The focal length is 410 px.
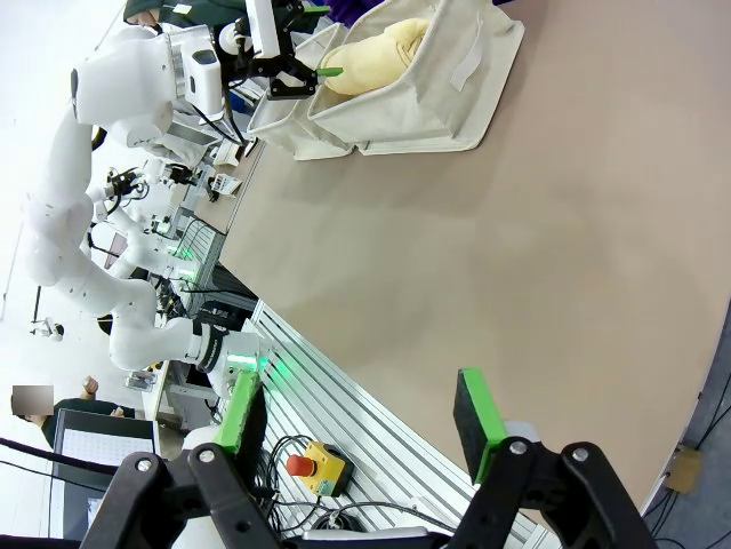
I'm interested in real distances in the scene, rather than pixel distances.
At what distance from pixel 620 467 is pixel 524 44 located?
0.50m

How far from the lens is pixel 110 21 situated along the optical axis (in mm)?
3855

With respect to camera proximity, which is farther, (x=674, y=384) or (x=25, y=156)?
(x=25, y=156)

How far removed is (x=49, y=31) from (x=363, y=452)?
5924 mm

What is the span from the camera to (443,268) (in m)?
0.46

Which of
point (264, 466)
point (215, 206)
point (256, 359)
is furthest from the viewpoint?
point (215, 206)

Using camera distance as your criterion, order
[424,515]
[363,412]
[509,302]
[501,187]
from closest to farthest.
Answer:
[509,302]
[501,187]
[424,515]
[363,412]

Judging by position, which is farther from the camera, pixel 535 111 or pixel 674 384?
pixel 535 111

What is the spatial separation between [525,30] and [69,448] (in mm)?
1468

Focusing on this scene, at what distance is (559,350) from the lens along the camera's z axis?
322 mm

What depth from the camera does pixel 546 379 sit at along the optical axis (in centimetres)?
32.3

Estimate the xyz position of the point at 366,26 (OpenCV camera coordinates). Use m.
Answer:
(-0.002, -0.432, 0.608)

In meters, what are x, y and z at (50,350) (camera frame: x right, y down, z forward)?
(-3.436, 0.728, 3.530)

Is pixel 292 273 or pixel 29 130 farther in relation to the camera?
pixel 29 130

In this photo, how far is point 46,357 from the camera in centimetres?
348.5

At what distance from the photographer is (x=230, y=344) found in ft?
3.41

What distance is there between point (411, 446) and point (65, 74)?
5.74 m

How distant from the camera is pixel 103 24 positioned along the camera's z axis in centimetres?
381.0

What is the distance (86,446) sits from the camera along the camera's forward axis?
98.6cm

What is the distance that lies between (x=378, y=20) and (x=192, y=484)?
697 mm

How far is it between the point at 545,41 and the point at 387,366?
1.486 feet

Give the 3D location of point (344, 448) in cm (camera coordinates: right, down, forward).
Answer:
(-4.2, 30.2, 71.6)

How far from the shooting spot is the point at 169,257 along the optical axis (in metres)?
2.00
